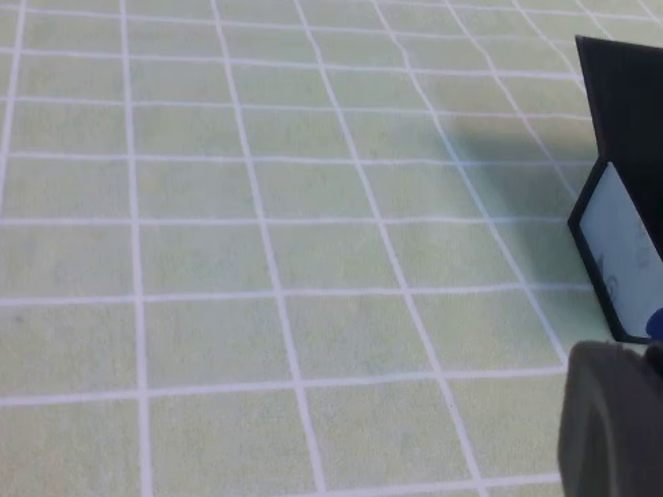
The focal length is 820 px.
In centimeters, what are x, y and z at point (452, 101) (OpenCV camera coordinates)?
(6.1, -7.5, 41.7)

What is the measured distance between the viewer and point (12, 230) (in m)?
0.294

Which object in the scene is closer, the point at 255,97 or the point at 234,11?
the point at 255,97

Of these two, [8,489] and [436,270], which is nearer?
[8,489]

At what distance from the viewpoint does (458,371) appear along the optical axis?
281mm

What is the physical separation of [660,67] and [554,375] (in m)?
0.154

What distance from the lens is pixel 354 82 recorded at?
0.415 metres

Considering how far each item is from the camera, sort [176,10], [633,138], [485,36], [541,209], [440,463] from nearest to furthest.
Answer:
[440,463]
[633,138]
[541,209]
[176,10]
[485,36]

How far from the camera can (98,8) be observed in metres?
0.425

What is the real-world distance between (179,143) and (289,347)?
0.392ft

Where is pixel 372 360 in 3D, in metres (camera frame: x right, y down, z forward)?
(0.014, 0.038, 0.278)

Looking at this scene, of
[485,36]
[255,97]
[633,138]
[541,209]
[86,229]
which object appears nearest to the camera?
[86,229]

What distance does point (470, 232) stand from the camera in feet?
1.114

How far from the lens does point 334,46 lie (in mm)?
438

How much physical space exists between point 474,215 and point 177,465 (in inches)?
6.74

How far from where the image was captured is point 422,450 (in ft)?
0.837

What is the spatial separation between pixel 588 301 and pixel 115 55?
24.5 centimetres

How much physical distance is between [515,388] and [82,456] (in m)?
0.141

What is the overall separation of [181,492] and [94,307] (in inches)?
2.97

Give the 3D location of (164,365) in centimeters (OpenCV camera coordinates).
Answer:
(-5.3, 3.7, 26.2)

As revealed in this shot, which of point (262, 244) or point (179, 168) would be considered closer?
point (262, 244)

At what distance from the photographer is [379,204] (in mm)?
343

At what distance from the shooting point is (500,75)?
0.448m
